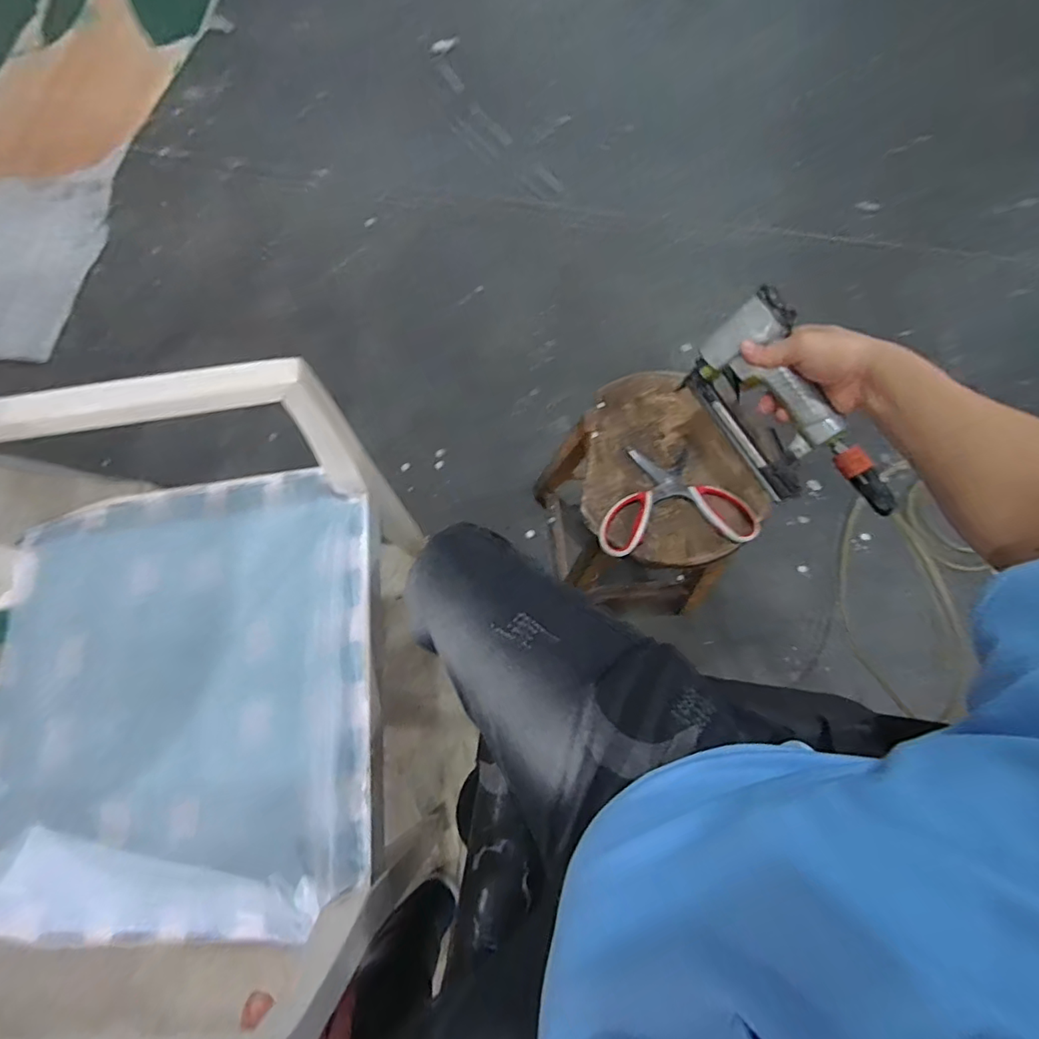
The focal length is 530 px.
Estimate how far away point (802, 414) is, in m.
0.54
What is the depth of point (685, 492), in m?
0.66
